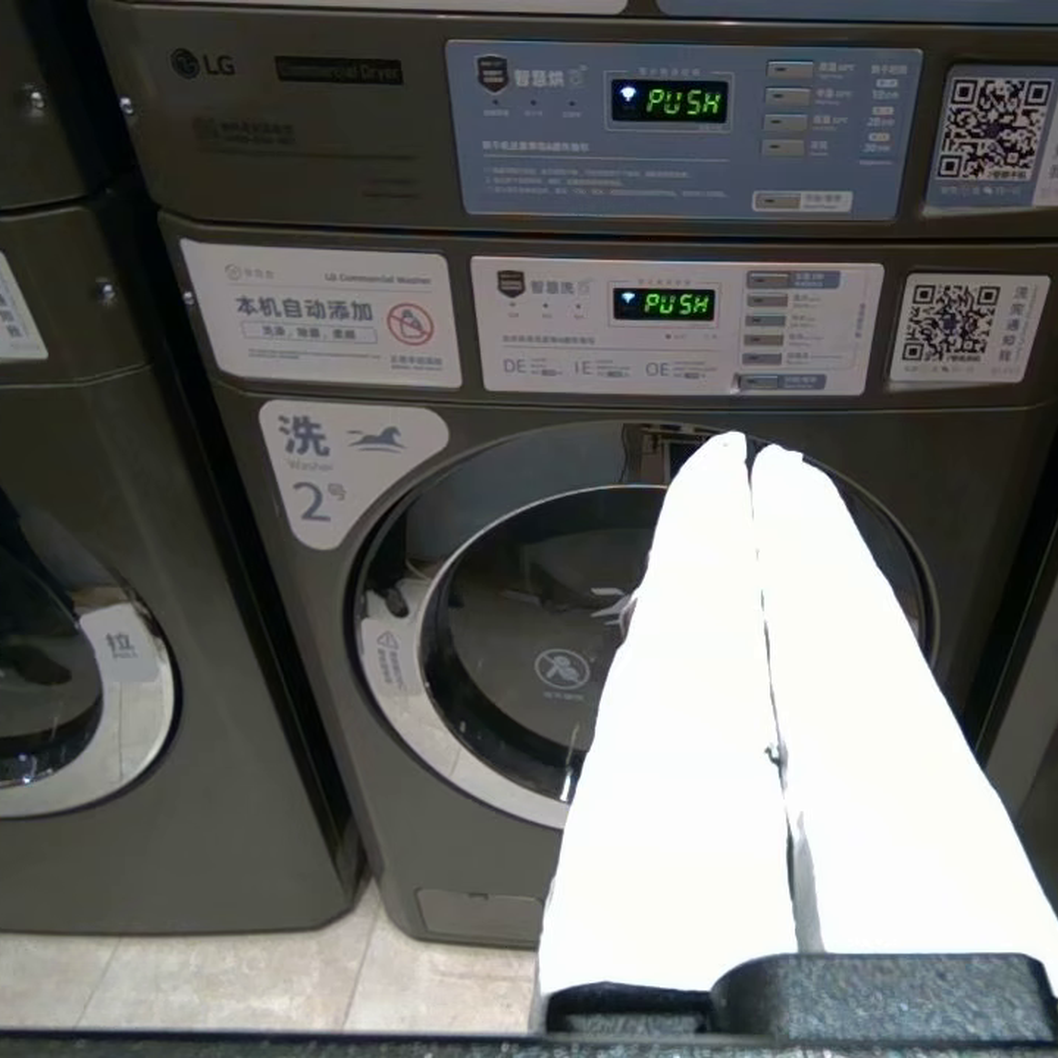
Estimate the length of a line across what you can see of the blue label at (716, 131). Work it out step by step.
True size ≈ 28.0 cm
Edges: (456, 126), (908, 136)
Size in pixels = sqrt((908 - 456)^2 + (136 - 126)^2) = 452 px
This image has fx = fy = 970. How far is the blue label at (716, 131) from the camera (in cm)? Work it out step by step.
Depth = focal length * true size / size in pixels = 970 * 28.0 / 452 = 60.1 cm
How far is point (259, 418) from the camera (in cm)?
74.8
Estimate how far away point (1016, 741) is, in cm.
98.9
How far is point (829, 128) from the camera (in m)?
0.593
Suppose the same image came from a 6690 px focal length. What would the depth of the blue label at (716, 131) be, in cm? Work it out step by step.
Depth = focal length * true size / size in pixels = 6690 * 28.0 / 452 = 414.4 cm
